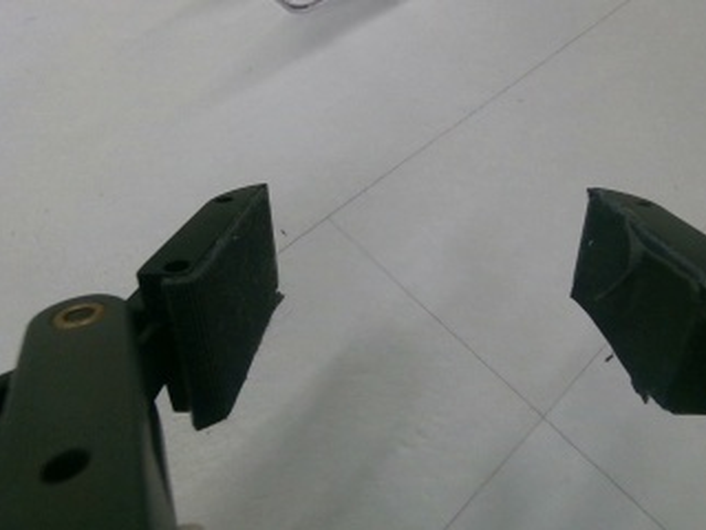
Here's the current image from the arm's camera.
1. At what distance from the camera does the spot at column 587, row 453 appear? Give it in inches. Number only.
4.7
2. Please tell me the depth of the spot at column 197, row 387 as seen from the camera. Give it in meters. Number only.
0.084
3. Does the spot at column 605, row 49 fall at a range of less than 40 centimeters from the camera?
yep
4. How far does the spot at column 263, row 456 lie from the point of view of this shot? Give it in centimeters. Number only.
12.6
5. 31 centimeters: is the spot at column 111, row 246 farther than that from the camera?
nope
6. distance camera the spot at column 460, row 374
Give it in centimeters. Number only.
13.3
